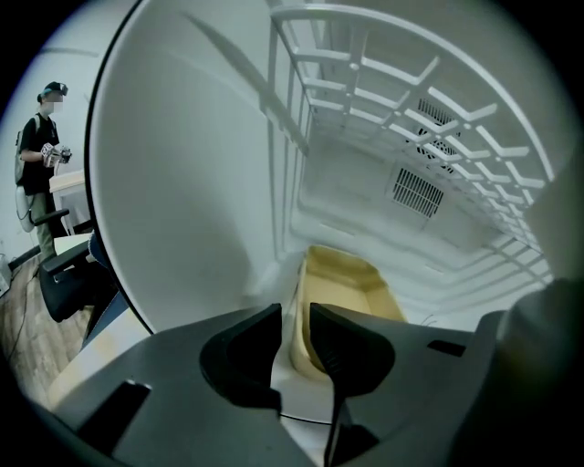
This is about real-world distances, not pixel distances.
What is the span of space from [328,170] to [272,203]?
11.7cm

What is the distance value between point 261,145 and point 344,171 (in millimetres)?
153

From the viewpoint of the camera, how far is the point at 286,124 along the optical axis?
0.09 meters

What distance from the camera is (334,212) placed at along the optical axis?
21.3 centimetres

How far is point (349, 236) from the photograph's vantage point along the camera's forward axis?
0.22 metres

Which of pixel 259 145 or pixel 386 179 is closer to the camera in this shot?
pixel 259 145

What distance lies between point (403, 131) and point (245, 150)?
12.8 cm

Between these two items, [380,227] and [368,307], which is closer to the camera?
[368,307]

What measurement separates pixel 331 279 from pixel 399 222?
145 millimetres

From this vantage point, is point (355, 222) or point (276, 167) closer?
point (276, 167)

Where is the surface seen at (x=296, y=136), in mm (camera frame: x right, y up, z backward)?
(2, 90, -112)

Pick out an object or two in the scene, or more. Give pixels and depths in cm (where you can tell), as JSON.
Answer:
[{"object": "white fridge floor", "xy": [449, 321]}, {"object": "container", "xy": [341, 288], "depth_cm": 17.6}]

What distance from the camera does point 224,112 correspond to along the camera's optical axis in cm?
3.8

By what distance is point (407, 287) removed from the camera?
0.22 metres

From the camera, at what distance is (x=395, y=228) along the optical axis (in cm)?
19.7

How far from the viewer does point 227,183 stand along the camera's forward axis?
0.198 ft

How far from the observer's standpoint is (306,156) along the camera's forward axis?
0.582ft

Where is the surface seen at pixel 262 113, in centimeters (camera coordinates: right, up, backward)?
(-1.7, 6.2, -5.7)
